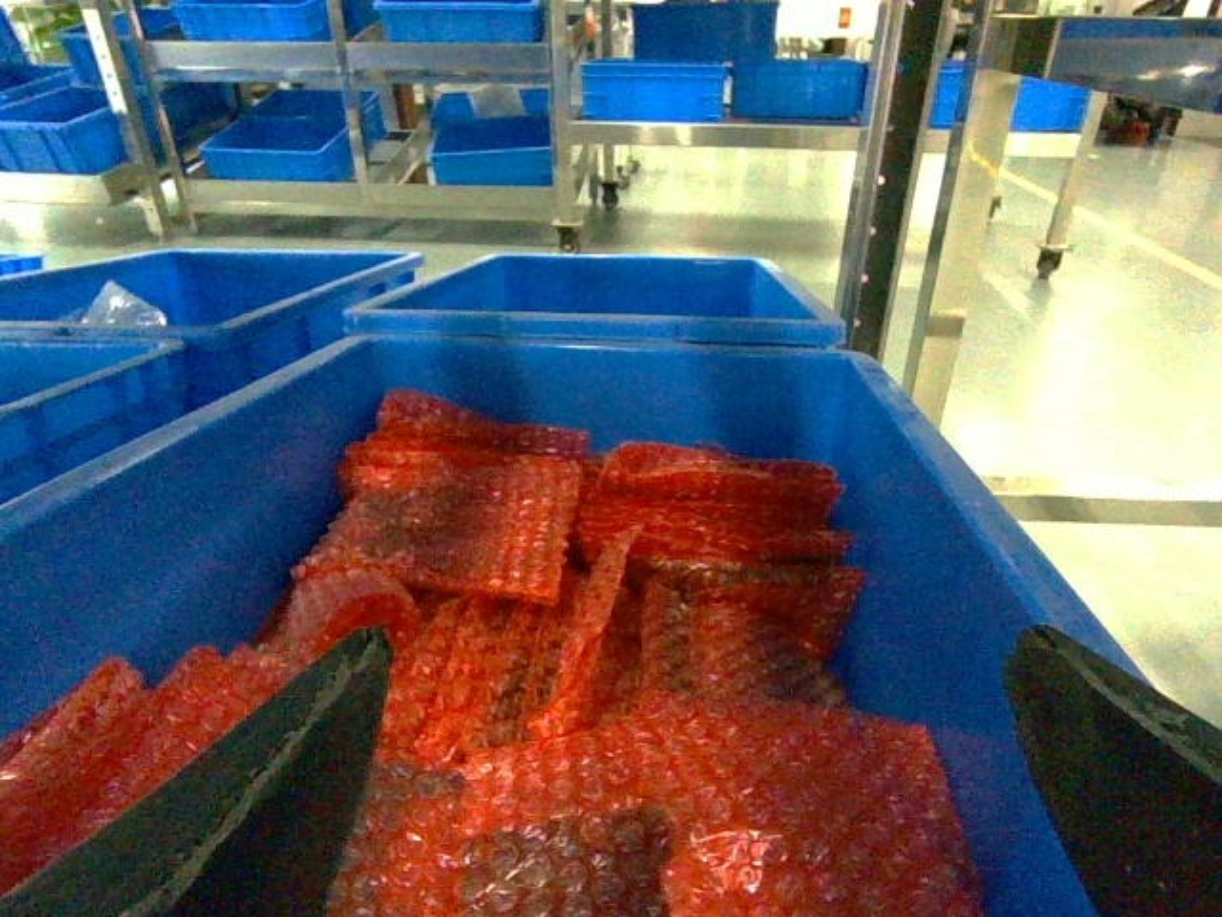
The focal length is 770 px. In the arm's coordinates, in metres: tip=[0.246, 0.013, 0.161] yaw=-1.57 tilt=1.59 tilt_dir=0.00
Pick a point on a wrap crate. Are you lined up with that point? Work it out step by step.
Wrap crate: pixel (575, 652)
Spot straight below the gripper: below the image
Error right in the image ~ -0.030 m
Error up in the image ~ 0.163 m
Image right, in the arm's axes = (cos(yaw), sin(yaw)) = (cos(-1.57), sin(-1.57)) = (0.001, -1.000)
Image up, in the arm's axes = (-sin(yaw), cos(yaw)) = (1.000, 0.001)
Move = error right * image right + error up * image up = -0.030 * (0.001, -1.000) + 0.163 * (1.000, 0.001) = (0.163, 0.030) m
Target = tip + move = (0.246, 0.013) + (0.163, 0.030) = (0.409, 0.043) m
Length of the move = sqrt(0.163**2 + 0.030**2) = 0.166 m
Lined up (within 0.02 m)? 0.166 >= 0.02, so no
